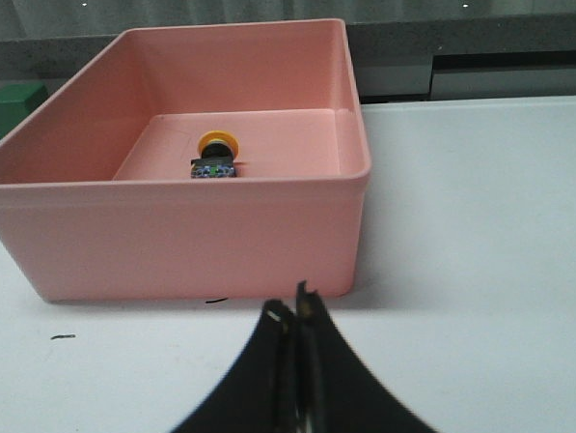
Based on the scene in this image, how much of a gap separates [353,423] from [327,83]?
0.512 metres

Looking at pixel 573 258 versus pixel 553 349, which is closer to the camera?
pixel 553 349

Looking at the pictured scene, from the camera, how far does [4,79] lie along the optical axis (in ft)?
1.888

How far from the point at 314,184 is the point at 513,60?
0.416m

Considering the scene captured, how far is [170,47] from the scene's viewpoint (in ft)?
1.726

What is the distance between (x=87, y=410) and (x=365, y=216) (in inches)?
9.54

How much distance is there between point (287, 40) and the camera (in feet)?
1.692

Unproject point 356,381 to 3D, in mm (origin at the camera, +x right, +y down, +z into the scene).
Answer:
(11, 26, 78)

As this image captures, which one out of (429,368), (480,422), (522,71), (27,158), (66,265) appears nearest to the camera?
(480,422)

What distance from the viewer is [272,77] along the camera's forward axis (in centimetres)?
54.1

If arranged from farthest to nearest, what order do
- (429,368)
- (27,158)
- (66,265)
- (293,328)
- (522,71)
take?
(522,71) > (27,158) > (66,265) > (429,368) > (293,328)

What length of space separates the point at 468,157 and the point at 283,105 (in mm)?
219

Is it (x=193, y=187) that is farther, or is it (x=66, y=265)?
(x=66, y=265)

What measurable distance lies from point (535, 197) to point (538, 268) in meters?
0.090

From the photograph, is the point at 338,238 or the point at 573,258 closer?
the point at 338,238

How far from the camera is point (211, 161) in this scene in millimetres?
415

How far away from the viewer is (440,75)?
56.4 cm

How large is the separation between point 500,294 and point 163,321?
225 mm

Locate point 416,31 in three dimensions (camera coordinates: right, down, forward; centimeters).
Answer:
(14.1, -20.4, 52.2)

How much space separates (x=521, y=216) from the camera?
38.5 centimetres

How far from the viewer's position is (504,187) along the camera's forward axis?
420 millimetres

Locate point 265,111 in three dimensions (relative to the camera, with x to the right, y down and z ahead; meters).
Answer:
(-0.026, -0.125, 0.563)

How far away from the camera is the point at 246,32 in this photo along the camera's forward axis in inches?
20.18
